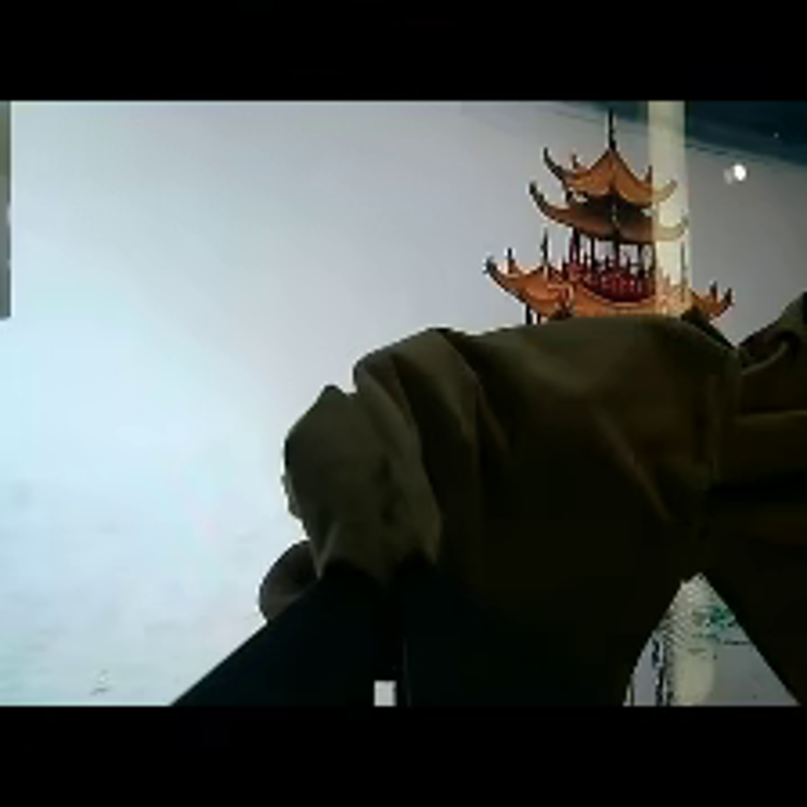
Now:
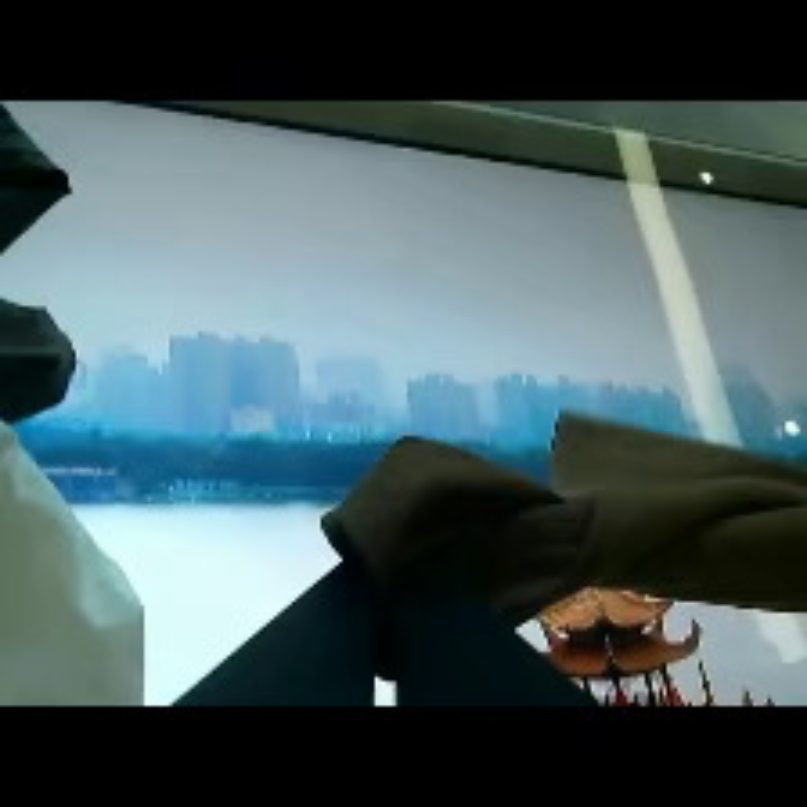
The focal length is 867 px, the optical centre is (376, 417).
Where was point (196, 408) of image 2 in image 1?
out of view
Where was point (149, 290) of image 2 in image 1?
out of view
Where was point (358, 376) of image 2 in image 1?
out of view
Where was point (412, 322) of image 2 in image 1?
out of view
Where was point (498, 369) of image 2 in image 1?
out of view
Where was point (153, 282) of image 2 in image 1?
out of view
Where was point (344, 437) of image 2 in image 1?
out of view
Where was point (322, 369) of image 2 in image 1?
out of view
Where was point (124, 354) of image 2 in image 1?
out of view
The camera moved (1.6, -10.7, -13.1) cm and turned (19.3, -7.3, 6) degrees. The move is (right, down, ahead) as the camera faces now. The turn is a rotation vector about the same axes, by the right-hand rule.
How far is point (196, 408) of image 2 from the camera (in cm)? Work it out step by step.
In image 1: out of view, so can't triangulate
Estimated depth ~ 69.6 cm
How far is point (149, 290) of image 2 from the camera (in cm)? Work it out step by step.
In image 1: out of view, so can't triangulate
Estimated depth ~ 74.4 cm
